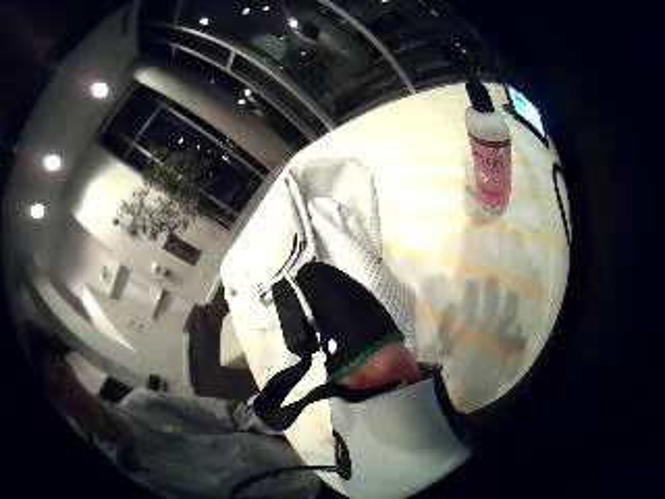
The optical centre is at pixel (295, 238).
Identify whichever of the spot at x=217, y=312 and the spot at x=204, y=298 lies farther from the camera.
The spot at x=204, y=298.
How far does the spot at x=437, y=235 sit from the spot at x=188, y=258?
Roughly 3.20 meters.
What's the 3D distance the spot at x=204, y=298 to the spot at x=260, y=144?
Roughly 2.97 meters.
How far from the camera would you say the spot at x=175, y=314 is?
Roughly 2.53 meters.
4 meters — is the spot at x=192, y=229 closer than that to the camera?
Yes.
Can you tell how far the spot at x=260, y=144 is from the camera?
Roughly 2.34 meters.
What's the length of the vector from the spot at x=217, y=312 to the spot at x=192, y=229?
Roughly 1.50 meters.
